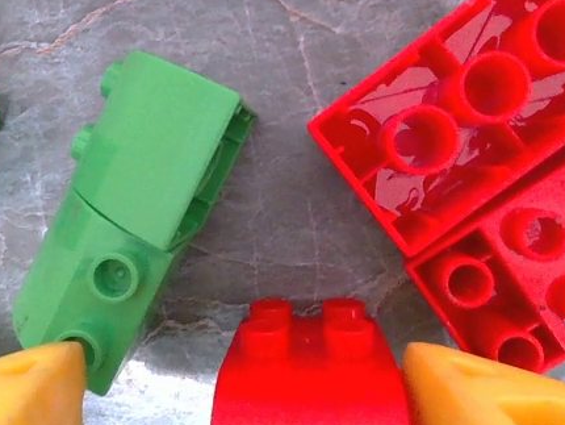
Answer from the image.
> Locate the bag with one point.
no bag in this image
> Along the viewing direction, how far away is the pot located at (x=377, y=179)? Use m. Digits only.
pot not visible
